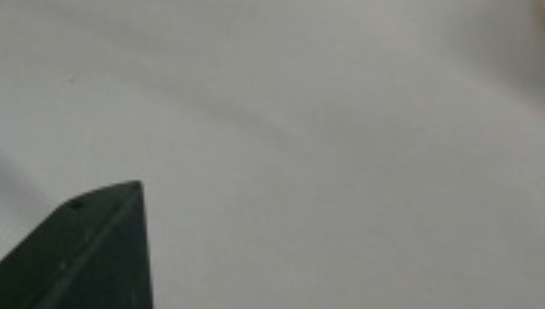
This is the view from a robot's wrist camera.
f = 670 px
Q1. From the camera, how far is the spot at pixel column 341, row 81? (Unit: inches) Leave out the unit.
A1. 9.1

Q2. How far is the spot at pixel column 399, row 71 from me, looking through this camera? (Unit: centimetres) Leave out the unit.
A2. 23.4

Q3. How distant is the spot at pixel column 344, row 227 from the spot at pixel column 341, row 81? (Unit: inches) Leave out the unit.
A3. 2.4

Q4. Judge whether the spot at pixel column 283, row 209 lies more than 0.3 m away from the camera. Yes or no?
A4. No

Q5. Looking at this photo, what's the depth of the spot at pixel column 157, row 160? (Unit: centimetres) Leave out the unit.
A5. 21.2

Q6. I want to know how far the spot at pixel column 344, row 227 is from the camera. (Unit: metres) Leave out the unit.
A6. 0.194

